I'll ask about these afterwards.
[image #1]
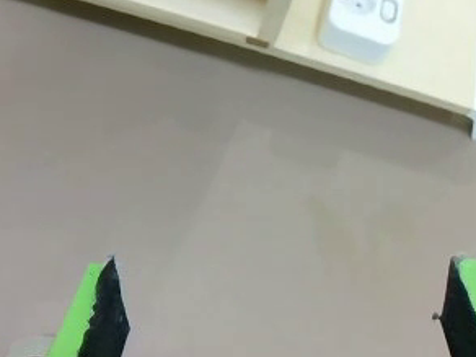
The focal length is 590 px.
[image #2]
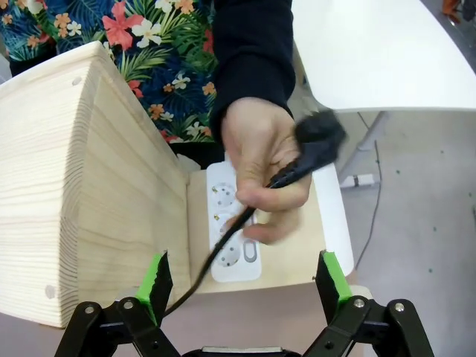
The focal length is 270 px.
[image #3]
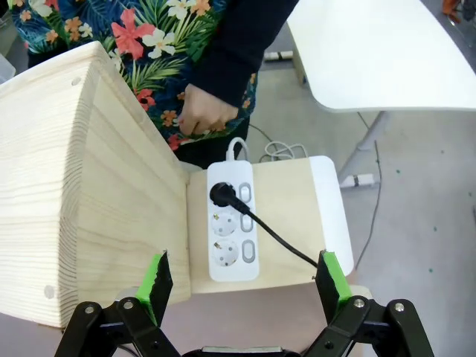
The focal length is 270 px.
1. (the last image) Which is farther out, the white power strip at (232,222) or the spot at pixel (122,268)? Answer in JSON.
{"result": "white power strip at (232,222)"}
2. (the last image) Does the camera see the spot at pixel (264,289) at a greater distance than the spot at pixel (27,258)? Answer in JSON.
{"result": true}
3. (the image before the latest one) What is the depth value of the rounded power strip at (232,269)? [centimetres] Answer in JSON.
{"result_cm": 34.9}
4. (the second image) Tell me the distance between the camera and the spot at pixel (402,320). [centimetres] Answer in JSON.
{"result_cm": 7.4}
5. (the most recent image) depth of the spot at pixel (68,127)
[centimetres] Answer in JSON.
{"result_cm": 14.5}
